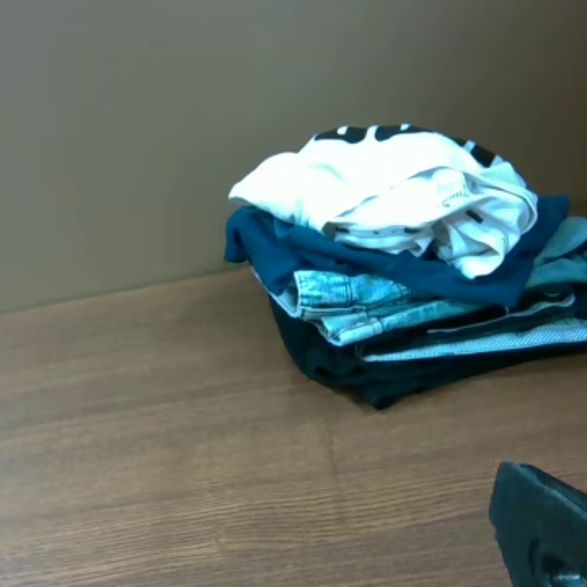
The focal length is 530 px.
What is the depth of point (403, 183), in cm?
40.4
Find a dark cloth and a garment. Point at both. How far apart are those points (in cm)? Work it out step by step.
Dark cloth: at (382, 382), depth ≈ 38.6 cm
Garment: at (390, 188), depth ≈ 40.4 cm
Gap across the image ≈ 14.6 cm
Depth gap = 40.4 - 38.6 = 1.8 cm
Distance = √(gap across the image² + depth gap²) = √(14.6² + 1.8²) = 14.7 cm
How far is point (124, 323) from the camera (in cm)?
56.2
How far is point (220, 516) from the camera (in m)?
0.321
